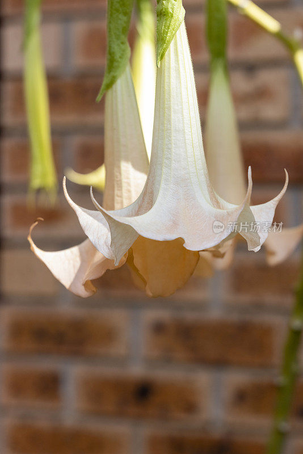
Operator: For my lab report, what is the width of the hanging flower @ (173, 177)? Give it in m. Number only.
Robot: 0.175
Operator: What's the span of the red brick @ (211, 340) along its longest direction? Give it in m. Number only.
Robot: 0.218
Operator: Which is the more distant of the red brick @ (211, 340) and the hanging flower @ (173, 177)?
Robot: red brick
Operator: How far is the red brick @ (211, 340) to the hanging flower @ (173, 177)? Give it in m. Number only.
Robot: 0.715
